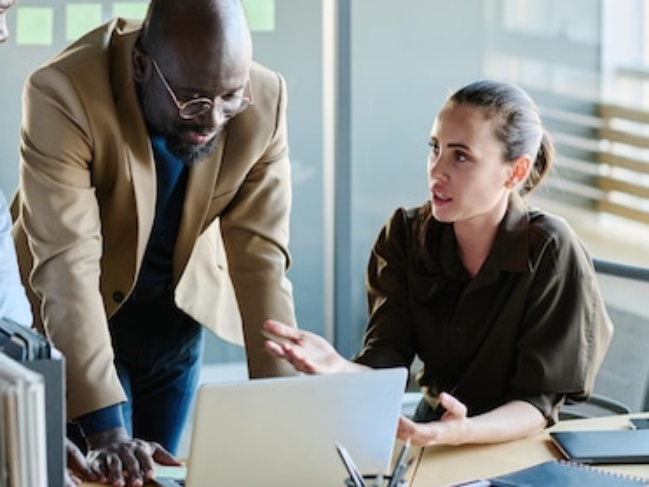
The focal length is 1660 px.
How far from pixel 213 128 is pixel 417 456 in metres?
0.66

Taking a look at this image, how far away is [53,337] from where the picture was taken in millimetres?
2877

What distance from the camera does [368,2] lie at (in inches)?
200

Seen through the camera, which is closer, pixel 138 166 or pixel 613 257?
pixel 138 166

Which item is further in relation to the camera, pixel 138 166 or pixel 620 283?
pixel 620 283

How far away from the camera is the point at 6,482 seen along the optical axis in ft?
6.54

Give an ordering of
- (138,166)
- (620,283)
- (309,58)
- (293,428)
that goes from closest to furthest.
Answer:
(293,428), (138,166), (620,283), (309,58)

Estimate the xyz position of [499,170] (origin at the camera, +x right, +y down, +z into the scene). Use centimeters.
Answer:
(33, -14, 316)

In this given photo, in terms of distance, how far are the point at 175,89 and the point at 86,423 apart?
59 cm

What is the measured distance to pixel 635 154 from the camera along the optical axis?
17.9 feet

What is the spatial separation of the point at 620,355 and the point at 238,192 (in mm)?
1047

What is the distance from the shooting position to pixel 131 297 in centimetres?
325

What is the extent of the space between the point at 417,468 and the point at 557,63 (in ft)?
9.22

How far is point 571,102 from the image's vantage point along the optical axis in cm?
539

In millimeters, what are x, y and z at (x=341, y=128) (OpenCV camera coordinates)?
(50, -351, 5078)

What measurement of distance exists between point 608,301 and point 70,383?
1456mm

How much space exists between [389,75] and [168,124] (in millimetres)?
2295

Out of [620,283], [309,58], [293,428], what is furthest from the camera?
[309,58]

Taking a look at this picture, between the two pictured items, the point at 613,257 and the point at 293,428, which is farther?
the point at 613,257

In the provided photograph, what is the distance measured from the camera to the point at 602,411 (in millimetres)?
3748

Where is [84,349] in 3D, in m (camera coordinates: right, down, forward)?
(-0.42, 0.19, 2.88)

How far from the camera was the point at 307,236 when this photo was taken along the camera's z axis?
16.9ft

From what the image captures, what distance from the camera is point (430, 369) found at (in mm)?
3275
